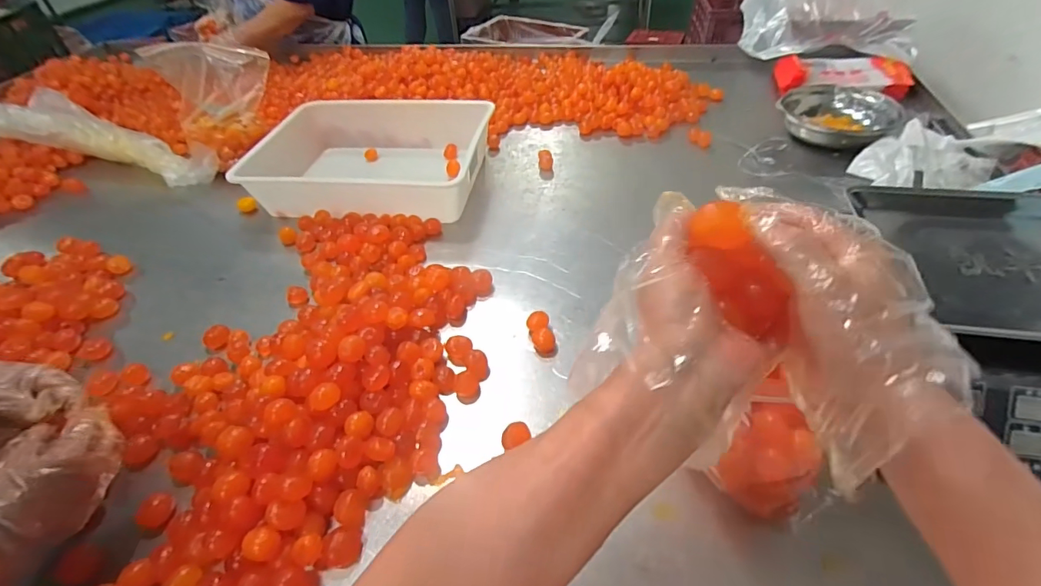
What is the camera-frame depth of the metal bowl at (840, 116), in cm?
94.7
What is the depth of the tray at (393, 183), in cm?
89.7
